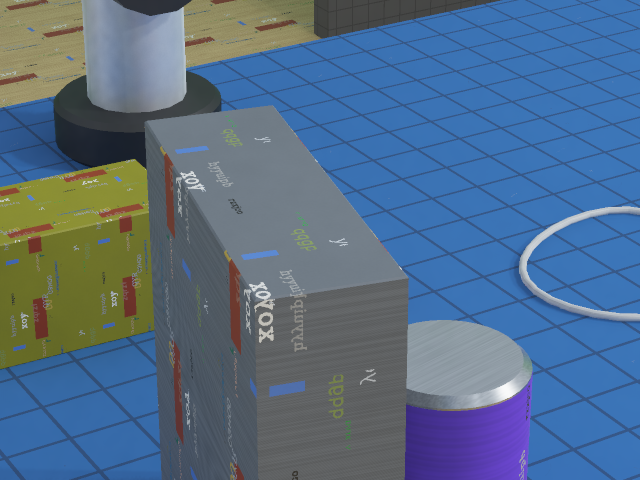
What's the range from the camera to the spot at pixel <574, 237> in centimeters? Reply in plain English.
From the lens, the spot at pixel <574, 237> is about 117.4 centimeters away.

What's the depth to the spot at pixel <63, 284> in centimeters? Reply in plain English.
From where the picture was taken, the spot at pixel <63, 284> is about 102.7 centimeters away.

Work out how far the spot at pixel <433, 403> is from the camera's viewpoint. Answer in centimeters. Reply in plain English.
As far as I can tell, the spot at pixel <433, 403> is 79.2 centimeters from the camera.

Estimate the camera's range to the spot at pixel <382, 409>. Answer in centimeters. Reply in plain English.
From the viewpoint of this photo, the spot at pixel <382, 409> is 72.2 centimeters away.

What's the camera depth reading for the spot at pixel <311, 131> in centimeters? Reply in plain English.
The distance from the camera to the spot at pixel <311, 131> is 132.5 centimeters.

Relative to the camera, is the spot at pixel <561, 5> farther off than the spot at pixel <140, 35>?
yep

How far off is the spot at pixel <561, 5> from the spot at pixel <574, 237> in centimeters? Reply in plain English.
The actual distance between the spot at pixel <574, 237> and the spot at pixel <561, 5> is close to 43.4 centimeters.

